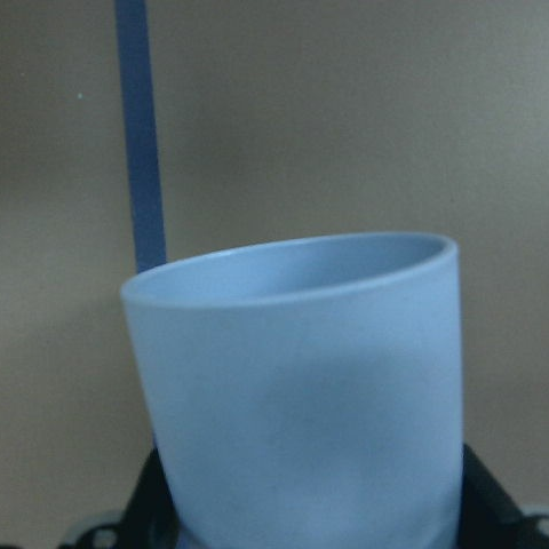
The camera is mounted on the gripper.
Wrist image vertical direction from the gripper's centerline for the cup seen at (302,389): Up.
